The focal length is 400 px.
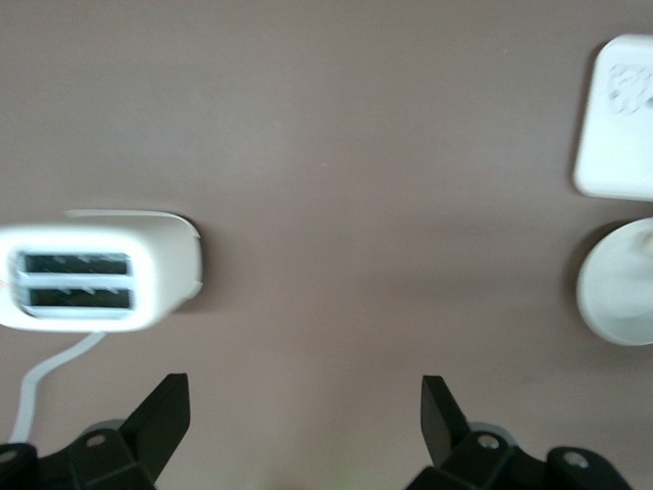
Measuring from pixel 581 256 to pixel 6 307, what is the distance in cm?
79.8

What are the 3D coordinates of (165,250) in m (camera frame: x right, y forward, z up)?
(-0.204, 0.490, -0.001)

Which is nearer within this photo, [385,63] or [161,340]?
[385,63]

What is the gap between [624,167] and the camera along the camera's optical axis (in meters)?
0.586

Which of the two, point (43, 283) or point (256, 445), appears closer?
point (43, 283)

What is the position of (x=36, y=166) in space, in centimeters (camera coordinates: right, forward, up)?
(-44.3, 59.2, 12.5)

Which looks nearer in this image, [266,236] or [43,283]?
[43,283]

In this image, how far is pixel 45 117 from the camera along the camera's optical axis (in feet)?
1.900

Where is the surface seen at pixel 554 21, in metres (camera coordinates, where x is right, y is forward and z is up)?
(0.317, 0.553, 0.321)

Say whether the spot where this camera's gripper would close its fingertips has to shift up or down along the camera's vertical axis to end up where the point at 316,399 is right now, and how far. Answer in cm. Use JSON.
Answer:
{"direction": "down", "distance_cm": 19.0}

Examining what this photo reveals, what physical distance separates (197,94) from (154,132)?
85 millimetres

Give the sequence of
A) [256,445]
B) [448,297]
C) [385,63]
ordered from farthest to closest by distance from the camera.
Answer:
1. [256,445]
2. [448,297]
3. [385,63]

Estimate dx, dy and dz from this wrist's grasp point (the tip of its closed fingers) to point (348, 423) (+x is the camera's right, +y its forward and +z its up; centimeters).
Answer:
(4.2, 50.5, -23.3)

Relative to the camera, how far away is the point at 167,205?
0.603m

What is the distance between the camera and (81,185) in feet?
1.959

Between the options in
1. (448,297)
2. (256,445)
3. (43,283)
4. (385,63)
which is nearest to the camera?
(43,283)

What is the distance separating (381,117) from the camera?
578 millimetres

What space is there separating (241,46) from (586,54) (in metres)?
0.493

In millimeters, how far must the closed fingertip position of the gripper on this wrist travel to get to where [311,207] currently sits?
456

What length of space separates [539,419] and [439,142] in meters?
0.495

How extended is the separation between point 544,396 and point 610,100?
1.555 ft

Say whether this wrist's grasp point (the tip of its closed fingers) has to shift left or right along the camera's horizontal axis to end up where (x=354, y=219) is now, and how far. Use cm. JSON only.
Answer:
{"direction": "right", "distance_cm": 4.8}

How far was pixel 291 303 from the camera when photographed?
631 mm

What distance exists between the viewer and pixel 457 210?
60.3 centimetres

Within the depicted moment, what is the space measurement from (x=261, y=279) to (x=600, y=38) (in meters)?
0.605

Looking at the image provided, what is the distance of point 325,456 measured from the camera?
2.235 feet

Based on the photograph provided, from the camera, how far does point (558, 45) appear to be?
0.559 metres
